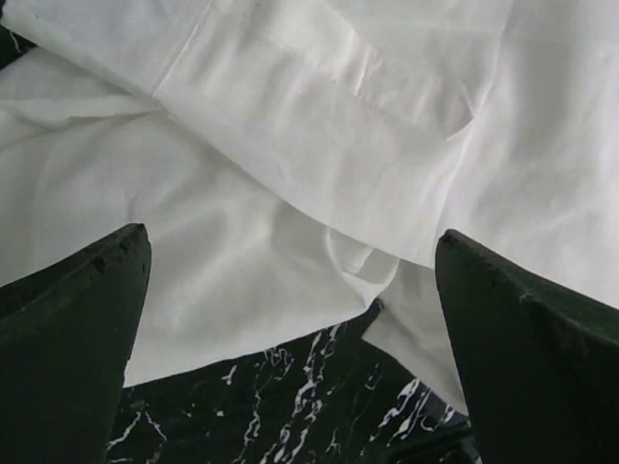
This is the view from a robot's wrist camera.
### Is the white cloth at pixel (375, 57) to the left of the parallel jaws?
no

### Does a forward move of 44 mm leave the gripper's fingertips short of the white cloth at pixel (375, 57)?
yes

